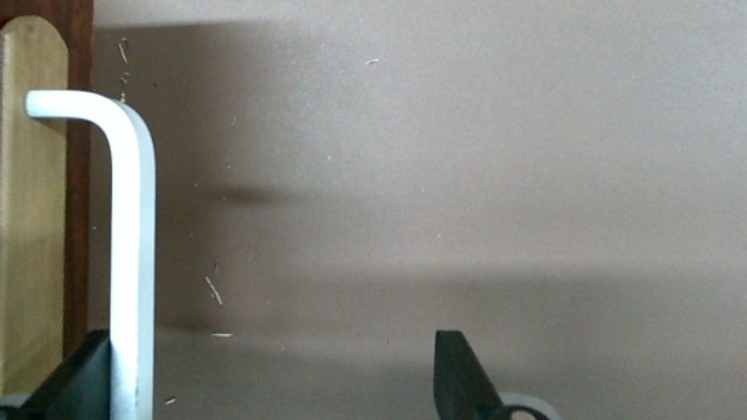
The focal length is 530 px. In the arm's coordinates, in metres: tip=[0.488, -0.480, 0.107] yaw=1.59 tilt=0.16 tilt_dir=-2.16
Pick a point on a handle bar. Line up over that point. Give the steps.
Handle bar: pixel (133, 246)
Where the gripper would land: (322, 261)
Offset right in the picture ≈ -0.034 m
Offset up in the picture ≈ 0.035 m
Picture right, in the arm's axes = (cos(yaw), sin(yaw)) = (cos(1.59), sin(1.59)) = (-0.019, 1.000)
Picture up, in the arm's axes = (-sin(yaw), cos(yaw)) = (-1.000, -0.019)
Move = offset right × picture right + offset up × picture up = -0.034 × (-0.019, 1.000) + 0.035 × (-1.000, -0.019) = (-0.034, -0.035) m
Goal = tip + move = (0.488, -0.480) + (-0.034, -0.035) = (0.454, -0.515) m
Length of the move = √((-0.034)² + (-0.035)²) = 0.049 m
Lined up before moving (within 0.02 m)? 0.049 ≥ 0.02, so no
